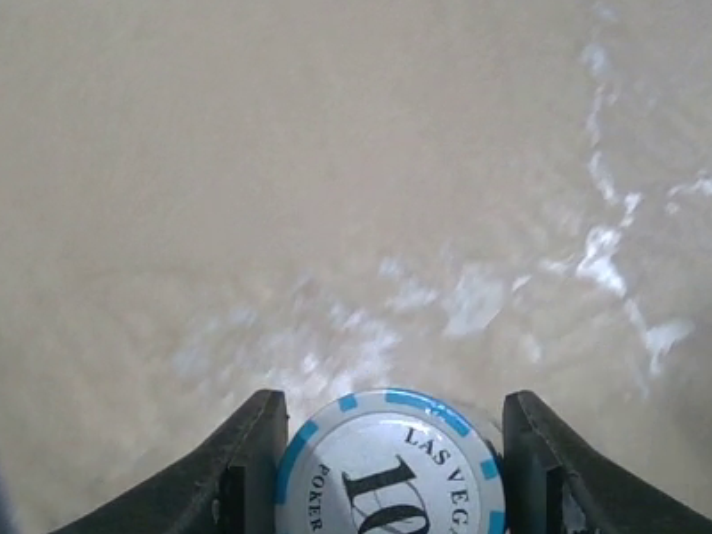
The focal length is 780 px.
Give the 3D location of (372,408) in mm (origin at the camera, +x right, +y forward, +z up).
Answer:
(3, 120, -22)

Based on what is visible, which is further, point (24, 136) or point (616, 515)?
point (24, 136)

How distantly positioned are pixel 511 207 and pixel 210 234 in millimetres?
93

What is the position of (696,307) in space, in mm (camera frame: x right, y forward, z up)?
(85, 187, -10)

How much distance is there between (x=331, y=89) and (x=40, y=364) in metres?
0.13

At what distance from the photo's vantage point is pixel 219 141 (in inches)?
9.69

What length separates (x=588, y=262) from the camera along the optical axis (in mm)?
199

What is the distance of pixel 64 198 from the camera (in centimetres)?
26.5

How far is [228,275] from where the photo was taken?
23.8cm

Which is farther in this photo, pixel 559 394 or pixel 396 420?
pixel 559 394

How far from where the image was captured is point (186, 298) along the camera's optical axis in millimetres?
242

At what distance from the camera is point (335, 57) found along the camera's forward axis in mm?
236

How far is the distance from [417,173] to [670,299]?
0.08m

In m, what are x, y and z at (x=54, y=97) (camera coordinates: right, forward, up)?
(-0.102, 0.274, 0.057)

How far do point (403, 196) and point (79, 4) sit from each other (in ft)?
0.46

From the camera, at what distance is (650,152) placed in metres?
0.20

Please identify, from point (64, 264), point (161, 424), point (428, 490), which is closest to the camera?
point (428, 490)

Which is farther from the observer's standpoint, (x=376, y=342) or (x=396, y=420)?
(x=376, y=342)

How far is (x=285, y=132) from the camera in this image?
0.24 meters

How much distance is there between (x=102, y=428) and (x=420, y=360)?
0.351 feet

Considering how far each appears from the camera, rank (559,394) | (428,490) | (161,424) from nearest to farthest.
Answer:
(428,490) → (559,394) → (161,424)

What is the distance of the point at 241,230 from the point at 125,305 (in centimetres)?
4.6

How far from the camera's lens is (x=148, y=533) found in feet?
0.26
